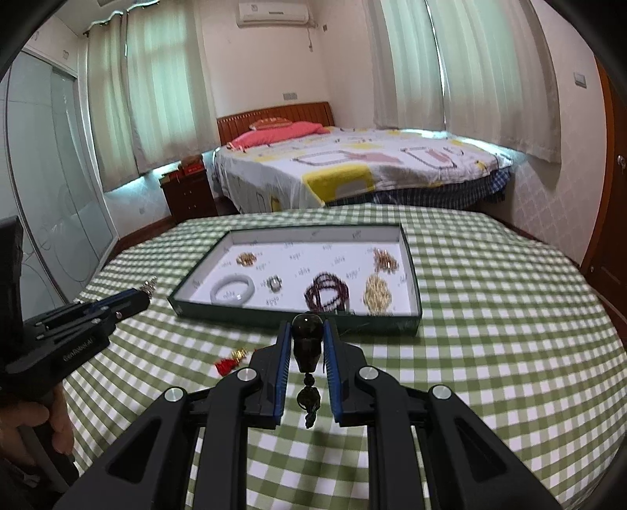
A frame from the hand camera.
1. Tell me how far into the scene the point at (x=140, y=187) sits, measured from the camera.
196.1 cm.
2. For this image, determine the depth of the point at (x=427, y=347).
22.1 cm.
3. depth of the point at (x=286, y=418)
18.6 cm.
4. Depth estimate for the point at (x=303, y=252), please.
40.6 cm.
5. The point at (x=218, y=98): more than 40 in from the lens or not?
Yes.
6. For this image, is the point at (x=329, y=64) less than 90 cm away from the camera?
No.
